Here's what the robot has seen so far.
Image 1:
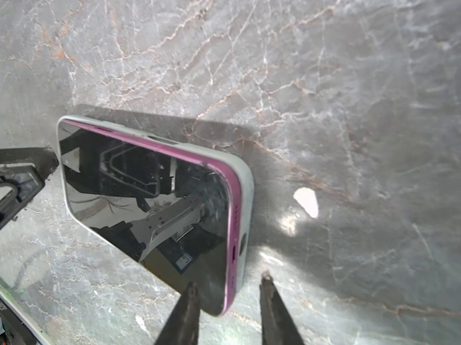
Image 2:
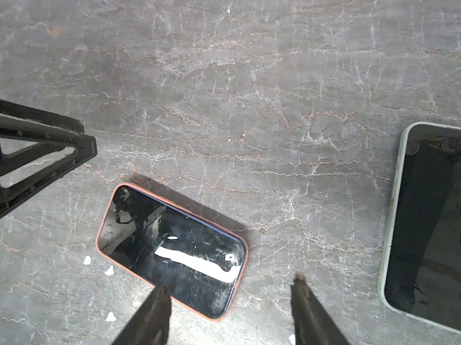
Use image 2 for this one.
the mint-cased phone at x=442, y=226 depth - 19.7 centimetres
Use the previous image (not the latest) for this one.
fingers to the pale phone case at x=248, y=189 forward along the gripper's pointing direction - 2.7 centimetres
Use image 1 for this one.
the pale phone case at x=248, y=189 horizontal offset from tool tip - 1.0 centimetres right
